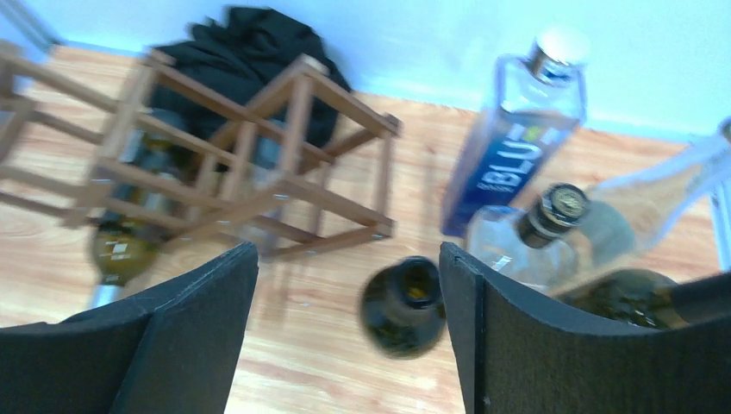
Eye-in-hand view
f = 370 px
1. Which way is the wine bottle near [514, 241] from the fingertips, left or right, and how far?
4.8 in to the right
2. How far to go forward till I'm level with the wine bottle near [514, 241]?
approx. 3.2 in
